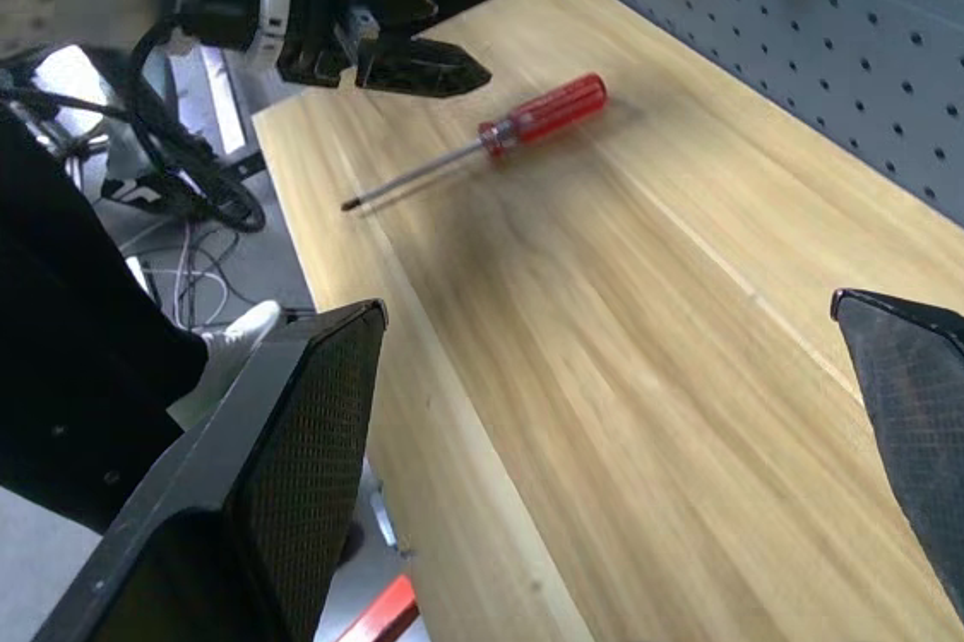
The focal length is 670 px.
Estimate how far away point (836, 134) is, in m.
0.37
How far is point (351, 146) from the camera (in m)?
0.48
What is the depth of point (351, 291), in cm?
38.3
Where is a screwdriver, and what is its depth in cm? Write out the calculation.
Pixel: (584, 96)
Opposite edges: (347, 211), (604, 86)
Size in the image = √((604 - 347)² + (211 - 86)²) = 286 px
Physical size ≈ 18.3 cm
Distance from the camera = focal length · physical size / size in the image = 670 · 18.3 / 286 = 42.9 cm
